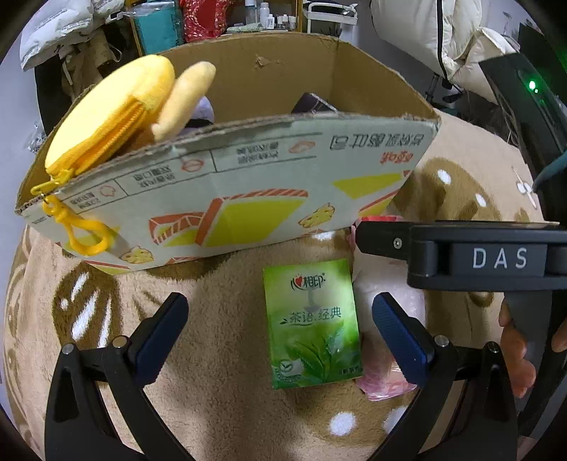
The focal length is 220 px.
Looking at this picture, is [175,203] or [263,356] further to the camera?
[263,356]

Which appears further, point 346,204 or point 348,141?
point 346,204

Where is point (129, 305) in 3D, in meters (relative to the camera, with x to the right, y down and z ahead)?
(-0.123, 0.060, 0.139)

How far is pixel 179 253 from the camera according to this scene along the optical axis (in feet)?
0.455

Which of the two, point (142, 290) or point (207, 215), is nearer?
point (207, 215)

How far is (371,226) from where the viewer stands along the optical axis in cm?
11.2

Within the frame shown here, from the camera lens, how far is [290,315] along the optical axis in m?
0.116

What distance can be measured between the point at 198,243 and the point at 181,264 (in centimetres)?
4.0

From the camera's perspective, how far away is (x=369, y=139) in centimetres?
8.4

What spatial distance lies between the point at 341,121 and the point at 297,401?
0.539 ft

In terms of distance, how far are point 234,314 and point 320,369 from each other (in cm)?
7.0

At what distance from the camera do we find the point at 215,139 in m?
0.067

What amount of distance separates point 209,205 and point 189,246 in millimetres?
47

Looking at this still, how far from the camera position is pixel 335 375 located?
99mm

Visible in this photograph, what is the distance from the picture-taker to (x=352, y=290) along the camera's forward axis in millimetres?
124

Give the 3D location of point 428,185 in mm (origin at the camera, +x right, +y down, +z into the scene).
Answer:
(168, -52, 203)

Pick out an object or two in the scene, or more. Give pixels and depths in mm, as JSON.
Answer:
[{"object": "green pack", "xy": [312, 323], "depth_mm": 113}, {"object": "rug", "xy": [220, 372], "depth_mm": 123}, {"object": "box", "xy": [227, 199], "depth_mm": 101}, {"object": "dark packet", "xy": [312, 105], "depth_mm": 178}]

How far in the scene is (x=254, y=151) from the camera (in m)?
0.078
